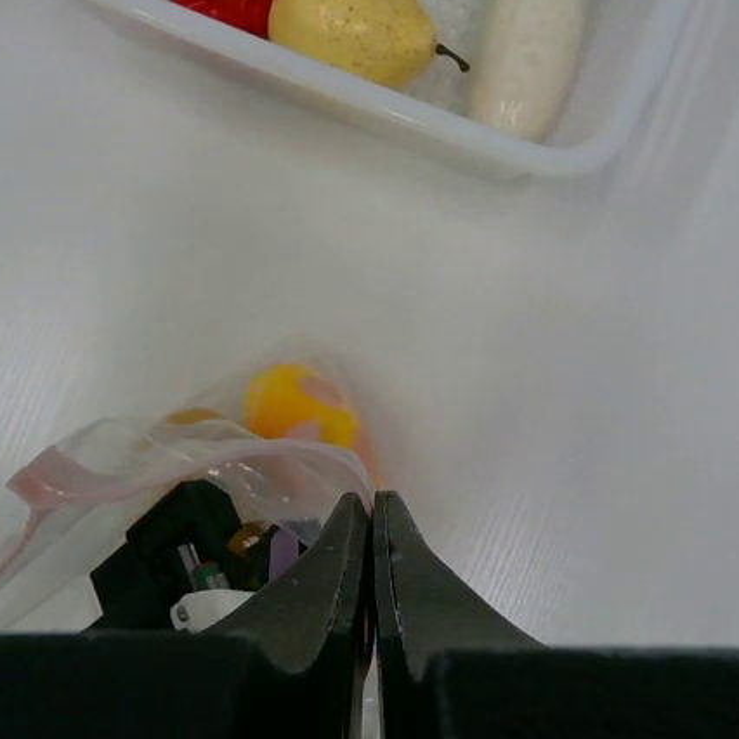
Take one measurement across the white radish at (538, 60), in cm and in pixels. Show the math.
Actual span ≈ 5.4 cm
Endpoints: (480, 47), (577, 69)
Span in the image = √((577 - 480)² + (69 - 47)²) = 99 px
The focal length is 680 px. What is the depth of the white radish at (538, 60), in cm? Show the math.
Distance from the camera = focal length · actual span / span in the image = 680 · 5.4 / 99 = 37.1 cm
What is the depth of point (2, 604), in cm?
38.1
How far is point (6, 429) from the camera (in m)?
0.385
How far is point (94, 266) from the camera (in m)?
0.397
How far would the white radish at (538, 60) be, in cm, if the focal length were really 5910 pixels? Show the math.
Distance from the camera = focal length · actual span / span in the image = 5910 · 5.4 / 99 = 322.4 cm
